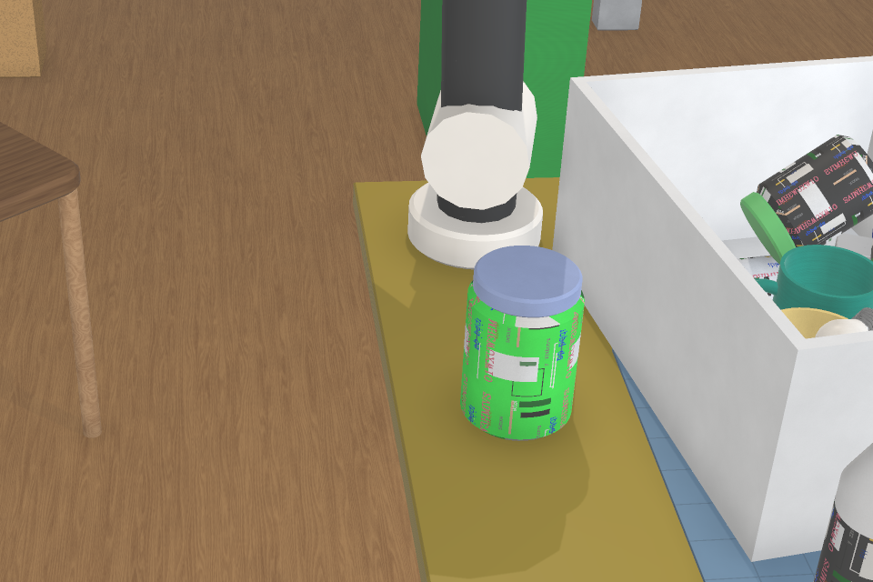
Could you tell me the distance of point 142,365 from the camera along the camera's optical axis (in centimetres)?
238.2

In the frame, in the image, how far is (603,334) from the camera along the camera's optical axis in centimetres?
116.1

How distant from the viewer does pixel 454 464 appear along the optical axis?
1.017m

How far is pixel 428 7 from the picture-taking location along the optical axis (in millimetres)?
3041

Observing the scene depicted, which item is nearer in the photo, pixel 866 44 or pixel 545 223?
pixel 545 223

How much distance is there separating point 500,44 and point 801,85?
0.273m

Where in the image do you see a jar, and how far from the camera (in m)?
(812, 197), 1.110 m

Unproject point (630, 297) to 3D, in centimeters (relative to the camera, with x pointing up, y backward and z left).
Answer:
(-0.5, -109.6, -14.9)

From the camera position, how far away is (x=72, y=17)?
363.9 centimetres

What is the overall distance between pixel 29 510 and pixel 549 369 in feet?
4.204

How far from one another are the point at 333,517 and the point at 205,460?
0.236 metres

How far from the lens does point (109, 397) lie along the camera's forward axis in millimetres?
2302

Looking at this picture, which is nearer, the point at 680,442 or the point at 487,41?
the point at 680,442

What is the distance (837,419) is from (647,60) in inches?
109.40

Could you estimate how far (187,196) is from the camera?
287.6 cm

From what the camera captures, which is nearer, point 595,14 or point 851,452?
point 851,452

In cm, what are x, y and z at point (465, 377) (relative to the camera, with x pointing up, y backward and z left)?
(-6.3, -104.2, -2.1)

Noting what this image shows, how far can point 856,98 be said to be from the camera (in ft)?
4.100
